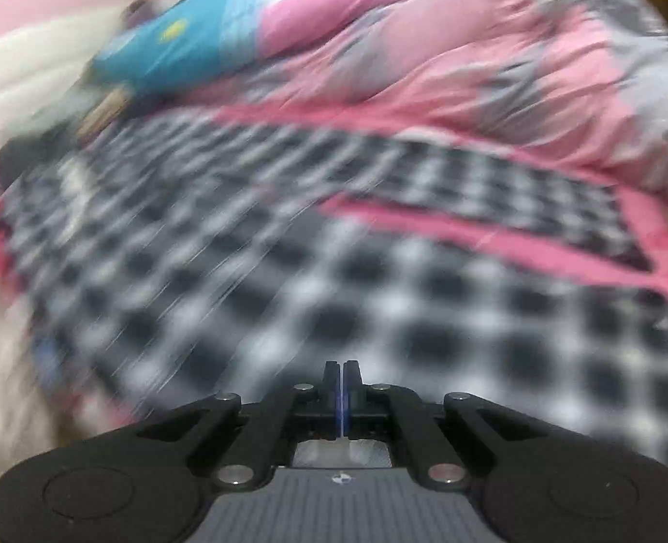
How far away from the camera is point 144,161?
1.523 ft

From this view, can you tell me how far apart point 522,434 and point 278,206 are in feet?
0.991

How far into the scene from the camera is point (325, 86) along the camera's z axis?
64.2 centimetres

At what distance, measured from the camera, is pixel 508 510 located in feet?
0.138

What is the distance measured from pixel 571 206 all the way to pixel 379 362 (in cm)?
34.7

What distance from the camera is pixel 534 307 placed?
224 mm

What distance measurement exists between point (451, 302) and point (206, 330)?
0.163 meters

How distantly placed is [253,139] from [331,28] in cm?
34.7

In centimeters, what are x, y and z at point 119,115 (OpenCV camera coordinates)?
(-52.2, -38.1, 71.3)

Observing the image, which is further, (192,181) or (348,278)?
(192,181)

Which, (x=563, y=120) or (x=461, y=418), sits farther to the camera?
(x=563, y=120)

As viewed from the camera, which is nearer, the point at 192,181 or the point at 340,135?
the point at 192,181

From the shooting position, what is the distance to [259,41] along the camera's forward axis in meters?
0.642

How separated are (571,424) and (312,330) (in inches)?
6.62

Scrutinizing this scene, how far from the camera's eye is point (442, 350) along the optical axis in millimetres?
207

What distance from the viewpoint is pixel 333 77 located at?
0.631 meters

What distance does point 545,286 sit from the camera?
0.239 metres

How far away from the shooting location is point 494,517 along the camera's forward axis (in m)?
0.041

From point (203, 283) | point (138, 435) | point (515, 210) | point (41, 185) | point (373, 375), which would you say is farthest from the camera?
point (41, 185)

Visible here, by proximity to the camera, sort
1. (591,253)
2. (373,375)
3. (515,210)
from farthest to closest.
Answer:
1. (515,210)
2. (591,253)
3. (373,375)

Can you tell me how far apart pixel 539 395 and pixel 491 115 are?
48.1cm

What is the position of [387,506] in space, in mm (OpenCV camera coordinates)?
(8, 36, 47)

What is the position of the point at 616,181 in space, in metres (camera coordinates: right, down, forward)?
(0.464, -0.152, 0.452)
